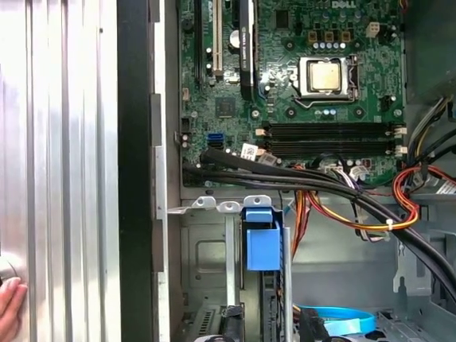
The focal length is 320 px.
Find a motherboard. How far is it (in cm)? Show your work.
Pixel: (290, 81)
Opposite edges: (181, 92), (403, 92)
Apparent span = 403 - 181 = 222 px
Actual span ≈ 24.4 cm
Depth = focal length * actual span / apparent span = 320 * 24.4 / 222 = 35.2 cm
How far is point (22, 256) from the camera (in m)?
0.350
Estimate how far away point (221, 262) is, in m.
0.353
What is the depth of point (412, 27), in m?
0.339
